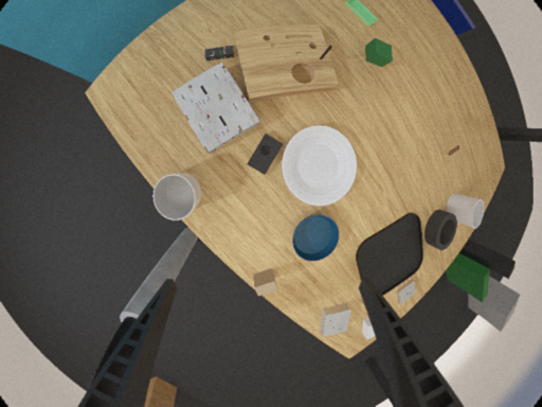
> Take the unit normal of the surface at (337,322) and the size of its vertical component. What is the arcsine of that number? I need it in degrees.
88
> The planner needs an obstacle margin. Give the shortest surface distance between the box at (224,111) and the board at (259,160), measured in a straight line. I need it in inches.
0.8
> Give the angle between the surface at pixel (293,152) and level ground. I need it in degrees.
27
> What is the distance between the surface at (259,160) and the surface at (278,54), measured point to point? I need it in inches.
7.9
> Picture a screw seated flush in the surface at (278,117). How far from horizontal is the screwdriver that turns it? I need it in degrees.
90
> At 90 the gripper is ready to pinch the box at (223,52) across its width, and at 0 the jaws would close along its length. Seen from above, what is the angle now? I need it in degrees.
6
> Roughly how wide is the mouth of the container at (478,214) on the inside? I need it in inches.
3.0
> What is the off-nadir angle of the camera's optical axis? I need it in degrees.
14
